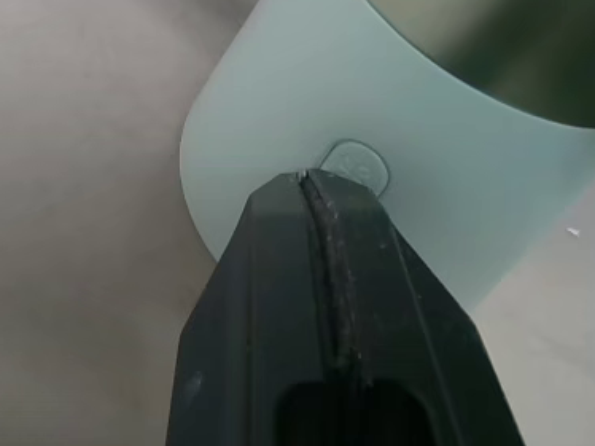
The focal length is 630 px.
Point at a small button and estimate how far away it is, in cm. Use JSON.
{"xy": [358, 160], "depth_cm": 9.8}
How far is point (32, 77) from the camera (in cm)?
13.8
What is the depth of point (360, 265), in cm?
7.0
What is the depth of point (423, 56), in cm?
8.8
